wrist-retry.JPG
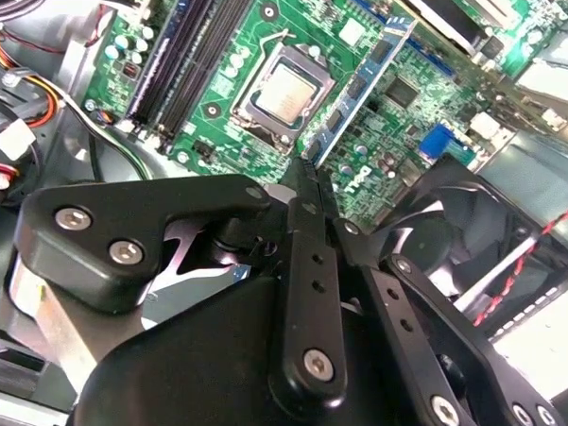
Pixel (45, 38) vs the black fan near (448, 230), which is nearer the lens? The black fan near (448, 230)
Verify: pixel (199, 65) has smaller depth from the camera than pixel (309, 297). Nope
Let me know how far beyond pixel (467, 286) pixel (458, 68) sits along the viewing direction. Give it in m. 0.037 m
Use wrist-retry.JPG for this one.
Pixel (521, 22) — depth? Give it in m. 0.242 m
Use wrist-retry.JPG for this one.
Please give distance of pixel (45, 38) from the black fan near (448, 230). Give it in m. 0.289 m
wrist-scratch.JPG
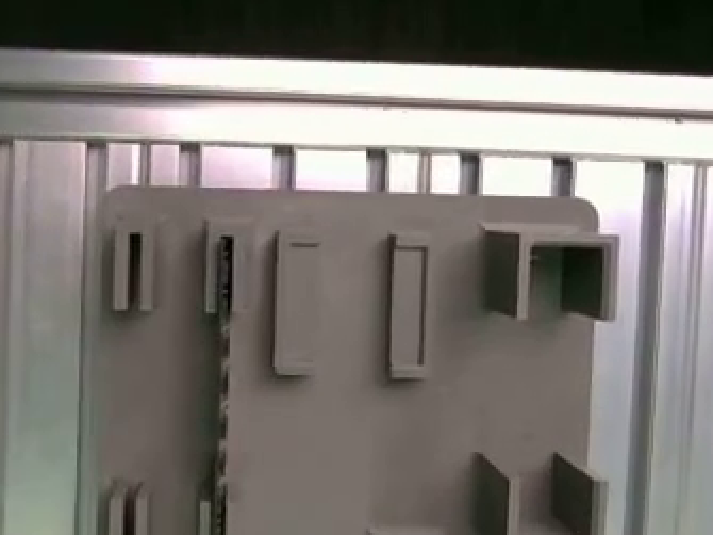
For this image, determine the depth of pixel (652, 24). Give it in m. 1.218 m
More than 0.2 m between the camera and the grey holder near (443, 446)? Yep
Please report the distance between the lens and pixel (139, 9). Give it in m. 1.106 m
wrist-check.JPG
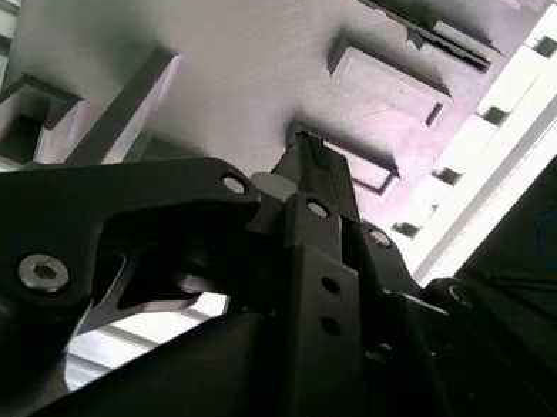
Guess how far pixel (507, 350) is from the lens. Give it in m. 0.112 m
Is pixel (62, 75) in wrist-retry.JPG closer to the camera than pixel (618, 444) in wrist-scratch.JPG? Yep
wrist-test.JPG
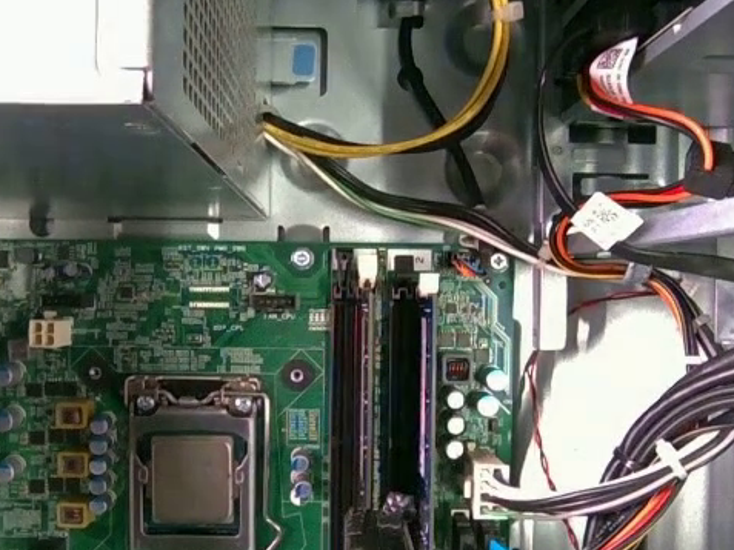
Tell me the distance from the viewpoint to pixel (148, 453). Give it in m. 0.216 m
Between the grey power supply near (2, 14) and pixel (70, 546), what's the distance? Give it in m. 0.203 m
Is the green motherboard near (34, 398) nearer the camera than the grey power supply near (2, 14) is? Nope
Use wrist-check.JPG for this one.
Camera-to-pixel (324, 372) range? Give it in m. 0.078 m
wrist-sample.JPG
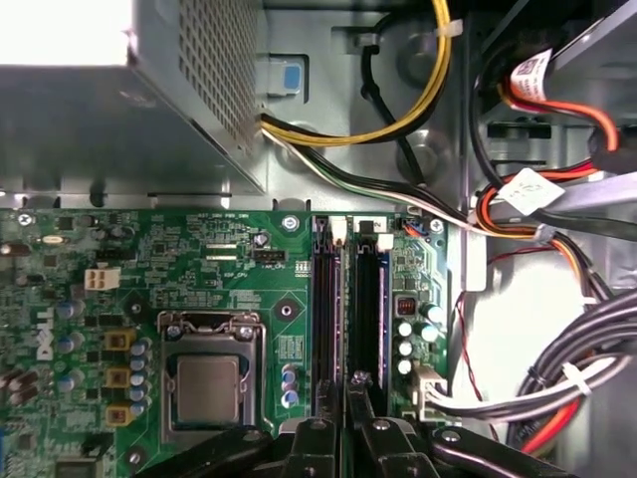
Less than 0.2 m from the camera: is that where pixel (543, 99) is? Yep
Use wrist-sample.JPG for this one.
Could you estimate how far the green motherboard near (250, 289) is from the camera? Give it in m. 0.198 m
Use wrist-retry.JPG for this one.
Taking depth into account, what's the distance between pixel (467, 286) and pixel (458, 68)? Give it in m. 0.125 m
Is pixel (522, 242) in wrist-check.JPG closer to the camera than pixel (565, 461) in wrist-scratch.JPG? Nope
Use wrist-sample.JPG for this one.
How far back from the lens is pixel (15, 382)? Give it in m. 0.187 m
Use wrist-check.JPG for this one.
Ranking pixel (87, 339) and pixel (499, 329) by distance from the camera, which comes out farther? Pixel (87, 339)
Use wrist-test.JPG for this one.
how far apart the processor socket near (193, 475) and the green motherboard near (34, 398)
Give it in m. 0.067 m
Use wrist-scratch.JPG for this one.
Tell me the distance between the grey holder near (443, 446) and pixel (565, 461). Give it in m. 0.049 m
